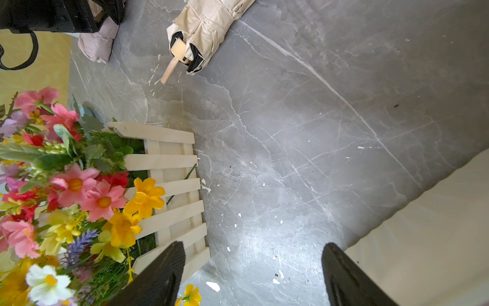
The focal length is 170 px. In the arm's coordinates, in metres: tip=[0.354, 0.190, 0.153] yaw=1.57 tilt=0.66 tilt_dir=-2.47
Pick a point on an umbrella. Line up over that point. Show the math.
Umbrella: pixel (199, 28)
Spot straight below the gripper: (299, 199)
Gap right in the picture ≈ -0.122 m
Gap up in the picture ≈ 0.216 m
Picture right, in the arm's axes = (cos(yaw), sin(yaw)) = (cos(1.57), sin(1.57)) = (0.001, 1.000)
Picture up, in the arm's axes = (-sin(yaw), cos(yaw)) = (-1.000, 0.001)
Move = gap right × picture right + gap up × picture up = -0.122 × (0.001, 1.000) + 0.216 × (-1.000, 0.001) = (-0.216, -0.122) m
New position = tip + move = (0.354, 0.190) + (-0.216, -0.122) = (0.138, 0.068) m
Length of the move = √((-0.216)² + (-0.122)²) = 0.248 m
Lined up to begin with (within 0.02 m)? 0.248 ≥ 0.02, so no
